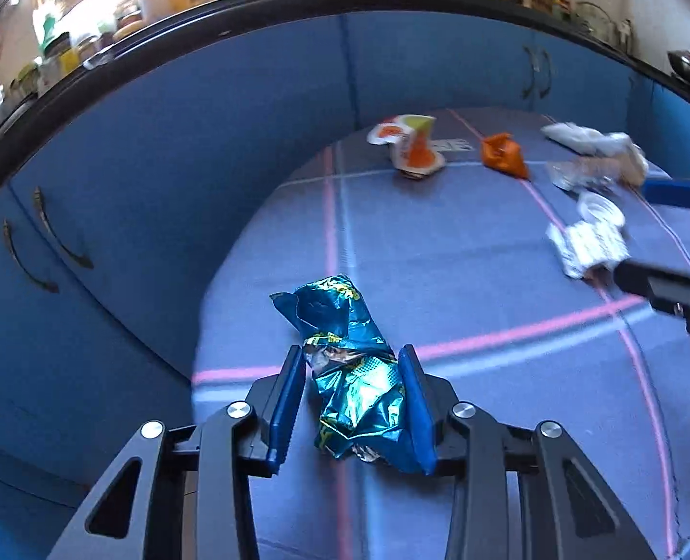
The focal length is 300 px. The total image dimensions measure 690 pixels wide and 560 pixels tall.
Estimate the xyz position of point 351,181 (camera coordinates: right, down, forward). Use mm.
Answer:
(5, -78, 228)

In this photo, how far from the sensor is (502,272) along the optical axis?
0.15 metres

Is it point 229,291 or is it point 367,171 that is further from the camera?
point 367,171

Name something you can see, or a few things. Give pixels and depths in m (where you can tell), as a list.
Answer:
- crumpled blue foil wrapper (352, 375): 0.104 m
- round table (497, 408)

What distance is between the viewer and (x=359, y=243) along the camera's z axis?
17.9cm

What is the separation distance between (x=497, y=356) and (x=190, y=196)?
29.0 cm

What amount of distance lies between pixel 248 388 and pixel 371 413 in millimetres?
65

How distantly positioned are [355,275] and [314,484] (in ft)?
0.36

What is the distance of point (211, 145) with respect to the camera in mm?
240

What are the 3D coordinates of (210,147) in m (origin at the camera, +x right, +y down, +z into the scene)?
(-0.128, -0.126, 0.241)

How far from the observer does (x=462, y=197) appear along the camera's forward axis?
198 mm

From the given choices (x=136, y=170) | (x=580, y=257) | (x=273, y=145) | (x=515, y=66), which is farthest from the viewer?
(x=515, y=66)

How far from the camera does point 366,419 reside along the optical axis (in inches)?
3.59

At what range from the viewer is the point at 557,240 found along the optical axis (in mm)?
145

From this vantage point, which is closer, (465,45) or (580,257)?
(580,257)

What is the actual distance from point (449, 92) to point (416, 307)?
33.6 cm

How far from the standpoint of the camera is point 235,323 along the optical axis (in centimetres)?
15.4

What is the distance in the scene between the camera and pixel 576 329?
4.66 inches
